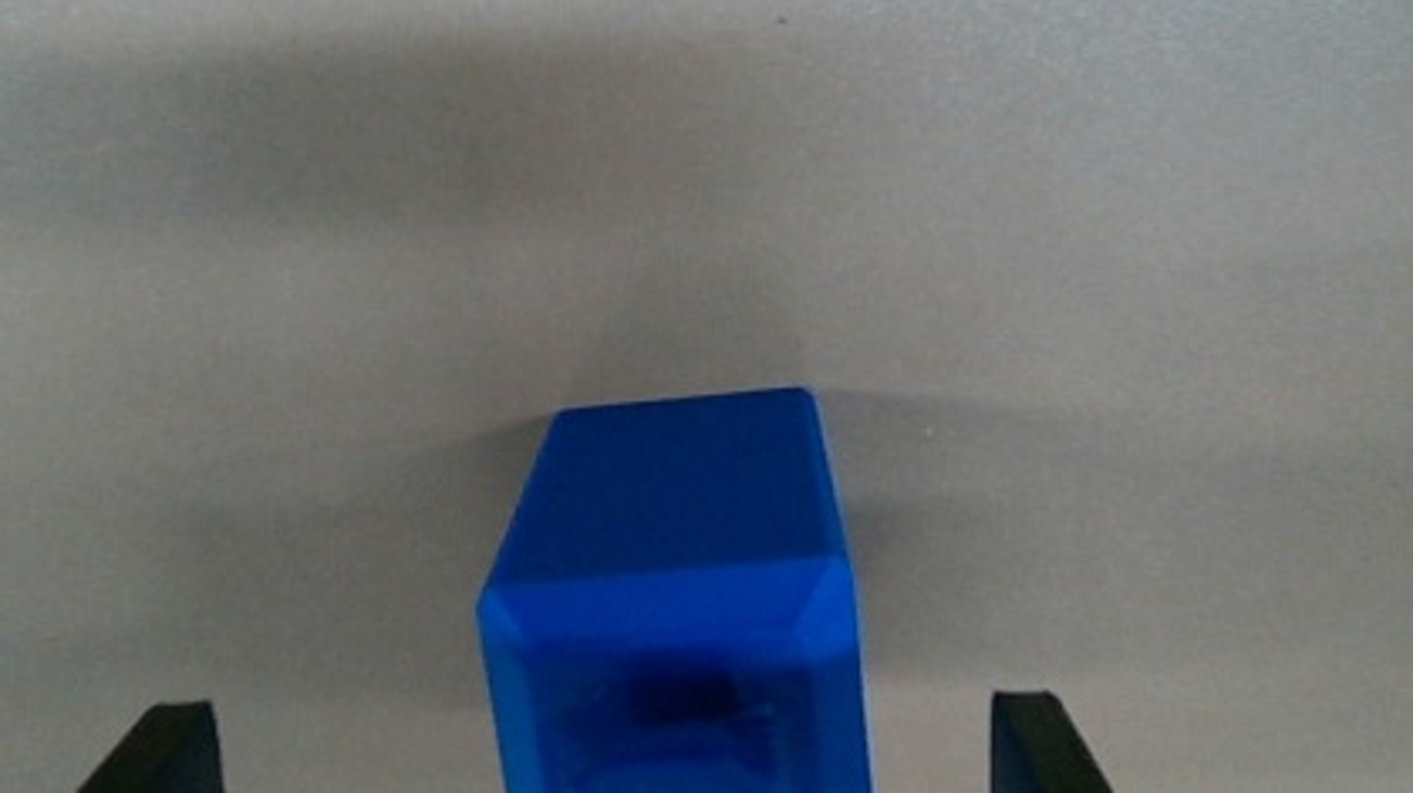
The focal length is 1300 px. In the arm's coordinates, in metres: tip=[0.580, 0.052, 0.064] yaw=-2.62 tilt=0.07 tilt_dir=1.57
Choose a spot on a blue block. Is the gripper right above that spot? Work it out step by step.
Blue block: pixel (676, 646)
Spot straight below the gripper: (621, 670)
Error right in the picture ≈ 0.006 m
Error up in the picture ≈ 0.002 m
Picture right, in the arm's axes = (cos(yaw), sin(yaw)) = (cos(-2.62), sin(-2.62)) = (-0.867, -0.498)
Picture up, in the arm's axes = (-sin(yaw), cos(yaw)) = (0.498, -0.867)
Move = error right · picture right + error up · picture up = 0.006 · (-0.867, -0.498) + 0.002 · (0.498, -0.867) = (-0.004, -0.005) m
Goal = tip + move = (0.580, 0.052) + (-0.004, -0.005) = (0.576, 0.047) m
Distance to move = √((-0.004)² + (-0.005)²) = 0.006 m
Lined up (within 0.02 m)? 0.006 < 0.02, so yes
